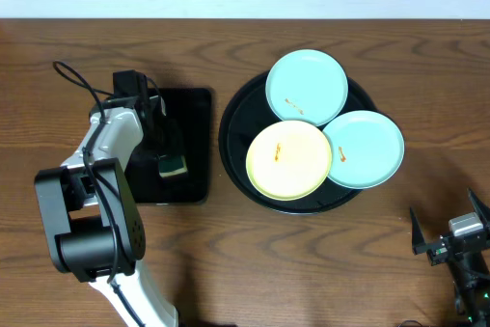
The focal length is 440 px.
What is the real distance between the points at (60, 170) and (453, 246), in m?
0.564
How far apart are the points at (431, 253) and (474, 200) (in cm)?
11.7
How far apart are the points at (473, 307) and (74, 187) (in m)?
0.581
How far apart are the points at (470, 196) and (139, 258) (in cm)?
53.0
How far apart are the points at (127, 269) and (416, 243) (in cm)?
43.5
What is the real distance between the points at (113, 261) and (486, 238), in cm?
54.1
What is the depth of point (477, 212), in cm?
73.9
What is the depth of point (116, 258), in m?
0.506
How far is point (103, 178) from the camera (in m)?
0.493
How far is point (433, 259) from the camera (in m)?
0.691
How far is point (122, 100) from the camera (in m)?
0.691
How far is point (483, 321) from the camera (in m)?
0.650
